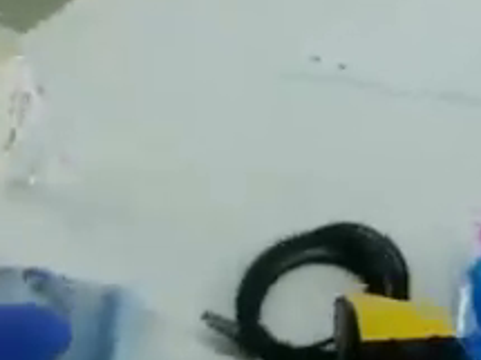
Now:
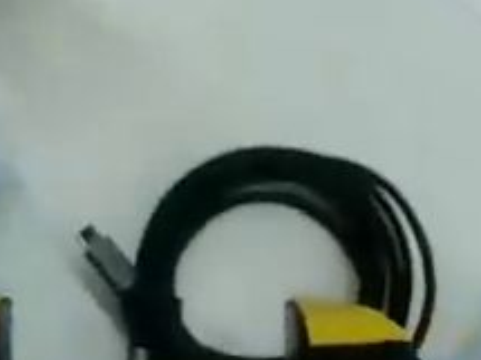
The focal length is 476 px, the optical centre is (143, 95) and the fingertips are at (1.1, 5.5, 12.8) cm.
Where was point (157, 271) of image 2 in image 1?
[250, 321]
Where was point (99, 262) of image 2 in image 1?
[218, 327]
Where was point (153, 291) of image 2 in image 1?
[253, 328]
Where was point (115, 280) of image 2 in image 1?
[230, 333]
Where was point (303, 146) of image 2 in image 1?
[310, 228]
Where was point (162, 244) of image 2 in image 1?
[249, 307]
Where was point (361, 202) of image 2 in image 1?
[354, 242]
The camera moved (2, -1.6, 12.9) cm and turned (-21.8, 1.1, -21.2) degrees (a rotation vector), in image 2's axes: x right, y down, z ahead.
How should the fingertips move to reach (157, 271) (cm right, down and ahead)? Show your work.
Same point in image 1: (250, 321)
Lens distortion: too large to triangulate
Estimated depth ≈ 14.6 cm
Right of the camera ≈ 0.4 cm
Down from the camera ≈ 5.7 cm
Offset = (right, down, depth) − fingertips = (0.4, 5.7, 14.6) − (1.1, 5.5, 12.8) = (-0.7, 0.2, 1.8) cm
If I closed now, would that point be between the fingertips? no
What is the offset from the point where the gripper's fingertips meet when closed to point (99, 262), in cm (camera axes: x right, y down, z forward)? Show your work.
Same point in image 1: (218, 327)
Lens distortion: too large to triangulate
Estimated depth ≈ 14.3 cm
Right of the camera ≈ -1.4 cm
Down from the camera ≈ 5.3 cm
Offset = (right, down, depth) − fingertips = (-1.4, 5.3, 14.3) − (1.1, 5.5, 12.8) = (-2.5, -0.2, 1.5) cm
If I closed now, would that point be between the fingertips? no
